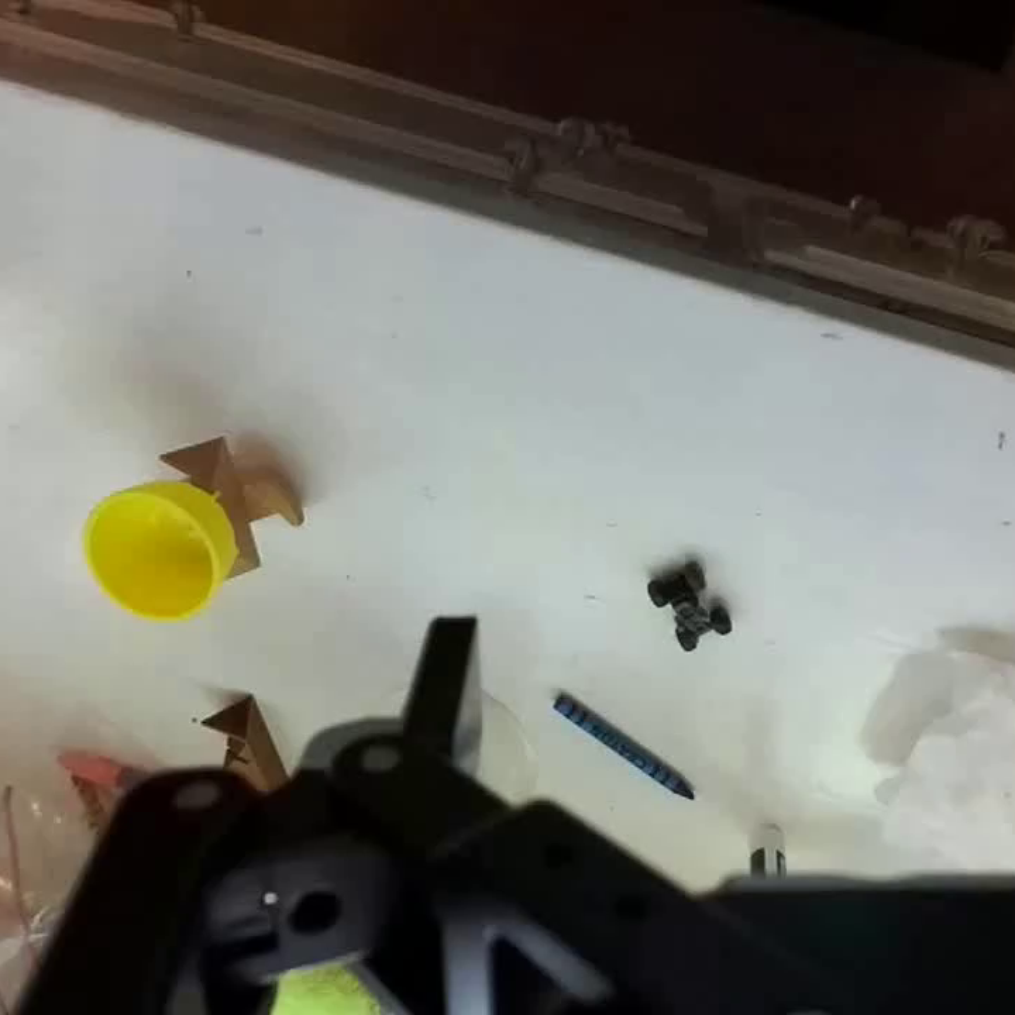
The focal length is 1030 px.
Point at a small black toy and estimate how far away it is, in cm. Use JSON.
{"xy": [688, 604], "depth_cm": 47.1}
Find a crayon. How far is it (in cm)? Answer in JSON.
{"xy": [626, 746], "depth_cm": 51.1}
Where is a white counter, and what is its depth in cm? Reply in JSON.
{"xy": [534, 395], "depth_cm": 45.7}
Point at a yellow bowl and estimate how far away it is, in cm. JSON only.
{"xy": [154, 551], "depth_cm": 44.6}
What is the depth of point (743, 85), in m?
1.164
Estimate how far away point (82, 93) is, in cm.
44.1
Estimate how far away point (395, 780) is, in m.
0.110
